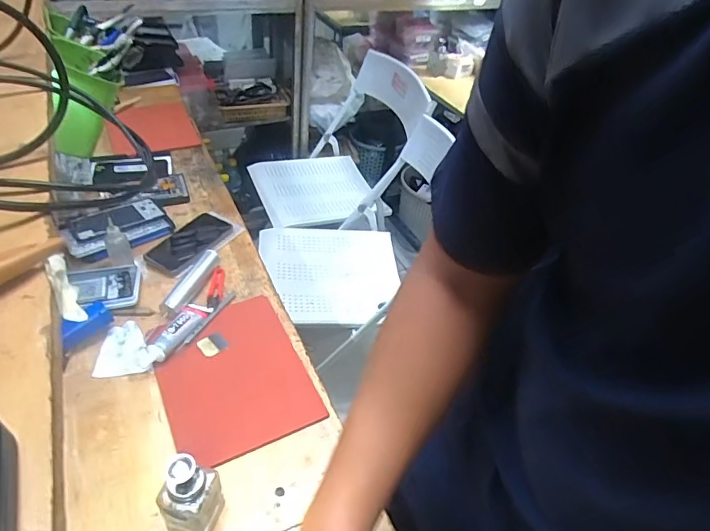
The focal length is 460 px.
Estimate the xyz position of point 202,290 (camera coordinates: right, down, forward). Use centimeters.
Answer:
(-26.0, 4.3, 77.3)

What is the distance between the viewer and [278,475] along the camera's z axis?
0.574 metres

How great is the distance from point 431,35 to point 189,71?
31.18 inches

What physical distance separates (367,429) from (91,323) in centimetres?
49.7

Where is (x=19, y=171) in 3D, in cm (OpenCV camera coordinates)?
(-24.0, -6.7, 32.2)

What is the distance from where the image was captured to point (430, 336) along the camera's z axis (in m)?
0.382

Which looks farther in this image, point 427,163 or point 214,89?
point 214,89

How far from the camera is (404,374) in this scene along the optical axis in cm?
37.9

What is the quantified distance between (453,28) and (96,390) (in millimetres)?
1583

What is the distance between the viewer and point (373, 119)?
1.749m

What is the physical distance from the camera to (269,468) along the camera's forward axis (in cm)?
58.0

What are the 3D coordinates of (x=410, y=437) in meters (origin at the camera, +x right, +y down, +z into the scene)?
(0.044, 0.139, 0.370)

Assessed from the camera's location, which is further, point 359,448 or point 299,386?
point 299,386

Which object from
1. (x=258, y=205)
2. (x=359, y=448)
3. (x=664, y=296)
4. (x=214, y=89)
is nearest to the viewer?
(x=664, y=296)

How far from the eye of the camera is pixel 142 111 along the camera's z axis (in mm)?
1115

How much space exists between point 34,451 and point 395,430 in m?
0.252

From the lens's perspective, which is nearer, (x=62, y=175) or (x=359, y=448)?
(x=359, y=448)

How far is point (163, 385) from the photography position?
641mm

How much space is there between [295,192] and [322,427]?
98.0cm

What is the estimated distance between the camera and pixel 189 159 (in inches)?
40.97

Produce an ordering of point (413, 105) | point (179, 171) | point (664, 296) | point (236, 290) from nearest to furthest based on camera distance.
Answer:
point (664, 296) < point (236, 290) < point (179, 171) < point (413, 105)

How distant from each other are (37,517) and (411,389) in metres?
0.267

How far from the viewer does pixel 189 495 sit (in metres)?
0.462
